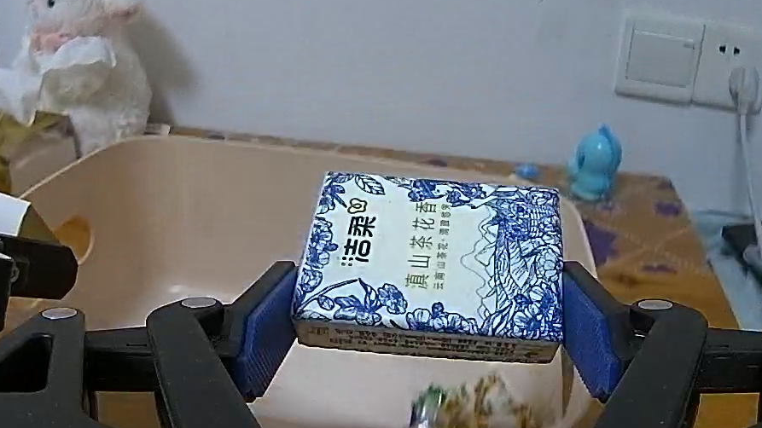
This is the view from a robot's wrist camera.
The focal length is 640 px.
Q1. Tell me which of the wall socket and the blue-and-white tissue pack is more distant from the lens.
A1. The wall socket.

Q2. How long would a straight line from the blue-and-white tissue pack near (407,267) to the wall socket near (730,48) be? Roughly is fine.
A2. Approximately 593 mm.

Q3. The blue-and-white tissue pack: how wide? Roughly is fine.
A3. Approximately 56 mm.

